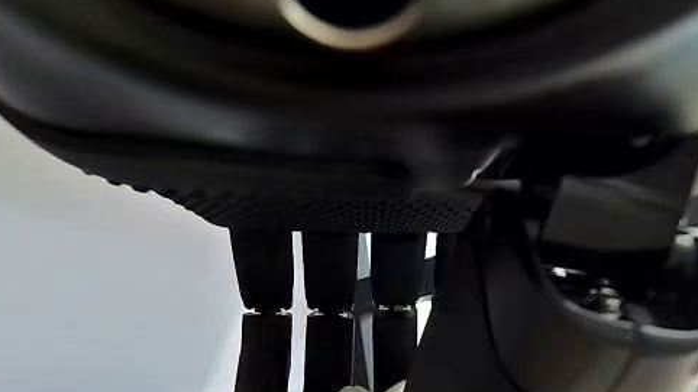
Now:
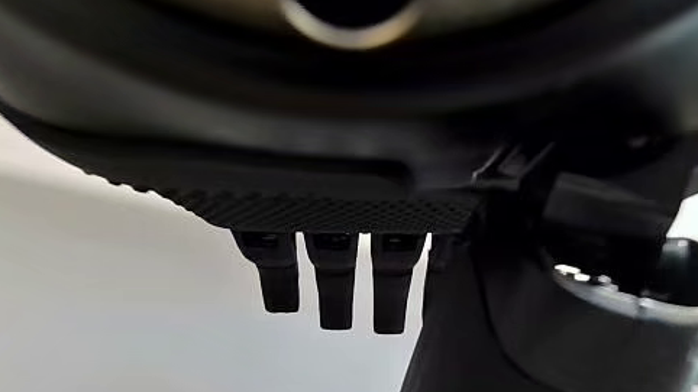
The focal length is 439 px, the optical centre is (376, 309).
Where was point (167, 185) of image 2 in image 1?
on the gripper
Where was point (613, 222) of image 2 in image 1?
on the gripper
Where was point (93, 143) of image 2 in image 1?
on the gripper
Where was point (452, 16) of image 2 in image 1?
on the gripper
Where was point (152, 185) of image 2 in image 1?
on the gripper
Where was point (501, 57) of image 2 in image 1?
on the gripper
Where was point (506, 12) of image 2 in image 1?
on the gripper
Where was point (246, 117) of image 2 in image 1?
on the gripper
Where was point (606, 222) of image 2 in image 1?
on the gripper
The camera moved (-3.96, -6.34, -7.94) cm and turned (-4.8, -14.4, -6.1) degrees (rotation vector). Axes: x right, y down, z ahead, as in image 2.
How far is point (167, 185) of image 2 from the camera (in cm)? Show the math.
Same point in image 1: it moves with the camera, so can't triangulate
Estimated depth ~ 6.6 cm
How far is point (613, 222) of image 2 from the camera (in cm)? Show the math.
Same point in image 1: it moves with the camera, so can't triangulate
Estimated depth ~ 5.4 cm
